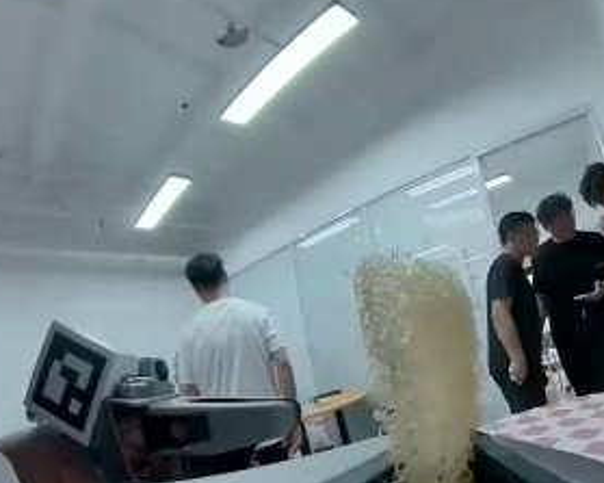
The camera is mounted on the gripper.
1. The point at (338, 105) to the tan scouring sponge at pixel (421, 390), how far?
3.49 meters
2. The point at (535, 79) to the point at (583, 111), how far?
0.48 meters
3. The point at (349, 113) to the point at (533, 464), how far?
3.55 meters
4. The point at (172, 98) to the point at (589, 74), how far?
3.69 meters
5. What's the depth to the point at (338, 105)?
3.25 meters
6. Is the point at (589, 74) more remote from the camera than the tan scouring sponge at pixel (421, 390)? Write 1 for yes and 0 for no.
1
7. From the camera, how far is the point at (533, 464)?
0.06 meters
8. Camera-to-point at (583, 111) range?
1.59 meters
